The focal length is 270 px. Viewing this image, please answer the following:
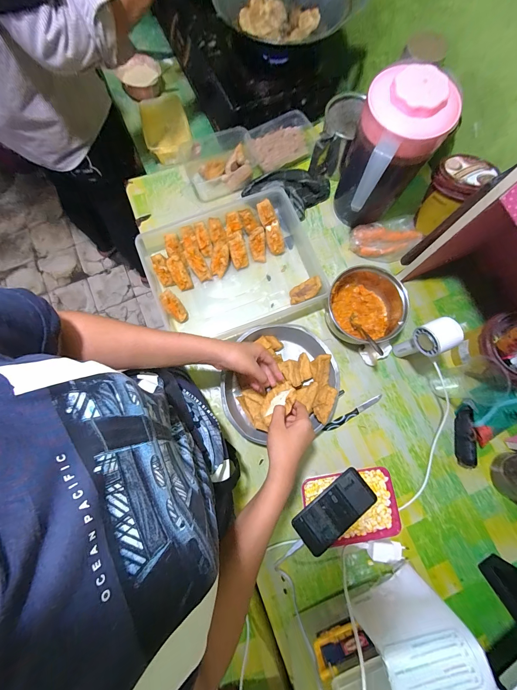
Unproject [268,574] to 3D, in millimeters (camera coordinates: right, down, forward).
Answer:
(19, 440, 527)

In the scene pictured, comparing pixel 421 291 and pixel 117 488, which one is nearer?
pixel 117 488

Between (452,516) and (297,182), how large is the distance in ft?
2.692

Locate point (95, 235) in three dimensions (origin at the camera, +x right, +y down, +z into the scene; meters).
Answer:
(-0.871, -0.583, 1.465)

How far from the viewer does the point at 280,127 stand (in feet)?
2.419

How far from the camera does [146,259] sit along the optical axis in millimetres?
668

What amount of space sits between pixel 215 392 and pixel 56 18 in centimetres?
65.1

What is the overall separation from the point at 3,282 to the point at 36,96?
4.308 ft

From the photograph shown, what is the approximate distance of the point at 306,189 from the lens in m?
0.686

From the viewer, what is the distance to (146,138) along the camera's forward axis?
82.2cm

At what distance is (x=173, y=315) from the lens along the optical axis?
0.608m

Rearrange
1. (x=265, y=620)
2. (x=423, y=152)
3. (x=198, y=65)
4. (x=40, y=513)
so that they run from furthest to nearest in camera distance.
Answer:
(x=198, y=65)
(x=265, y=620)
(x=423, y=152)
(x=40, y=513)

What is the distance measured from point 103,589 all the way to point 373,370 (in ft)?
1.930

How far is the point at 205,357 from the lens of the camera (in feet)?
1.371

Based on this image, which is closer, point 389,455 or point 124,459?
point 124,459

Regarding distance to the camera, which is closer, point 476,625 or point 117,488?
point 117,488

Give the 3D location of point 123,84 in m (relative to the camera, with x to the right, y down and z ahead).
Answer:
(-0.415, -0.798, 0.843)

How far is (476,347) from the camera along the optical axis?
525 millimetres

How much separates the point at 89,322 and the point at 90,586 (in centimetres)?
29.8

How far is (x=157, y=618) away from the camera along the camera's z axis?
17.0 centimetres

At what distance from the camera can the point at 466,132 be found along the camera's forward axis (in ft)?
2.095

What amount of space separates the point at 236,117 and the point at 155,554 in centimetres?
97.2

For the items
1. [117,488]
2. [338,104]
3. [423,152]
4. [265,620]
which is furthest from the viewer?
[338,104]
